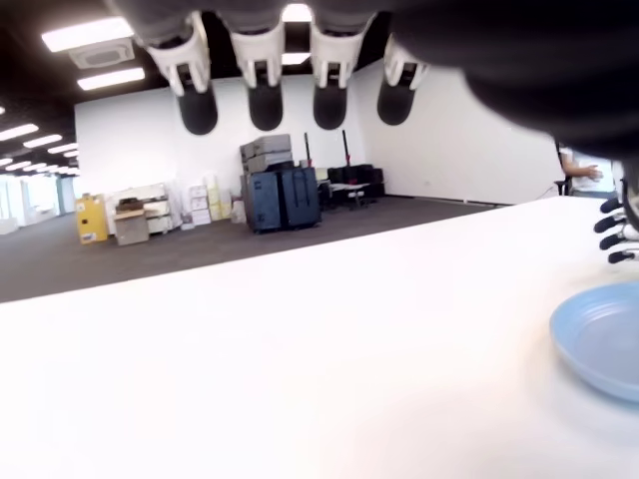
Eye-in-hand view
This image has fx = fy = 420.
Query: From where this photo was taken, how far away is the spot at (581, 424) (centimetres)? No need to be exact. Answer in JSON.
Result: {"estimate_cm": 17}
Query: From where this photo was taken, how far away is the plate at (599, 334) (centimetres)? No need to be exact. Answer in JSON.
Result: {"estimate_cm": 25}
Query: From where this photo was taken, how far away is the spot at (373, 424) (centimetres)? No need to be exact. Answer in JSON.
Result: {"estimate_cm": 22}
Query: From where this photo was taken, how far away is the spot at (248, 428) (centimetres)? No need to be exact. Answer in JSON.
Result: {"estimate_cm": 23}
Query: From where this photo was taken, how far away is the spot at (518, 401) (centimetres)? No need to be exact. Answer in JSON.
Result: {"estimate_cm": 21}
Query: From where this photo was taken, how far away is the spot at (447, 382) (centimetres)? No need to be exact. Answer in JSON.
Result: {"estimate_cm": 25}
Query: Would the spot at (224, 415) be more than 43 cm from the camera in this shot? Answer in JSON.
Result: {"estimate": false}
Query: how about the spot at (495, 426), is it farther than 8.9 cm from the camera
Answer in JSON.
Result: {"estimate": true}
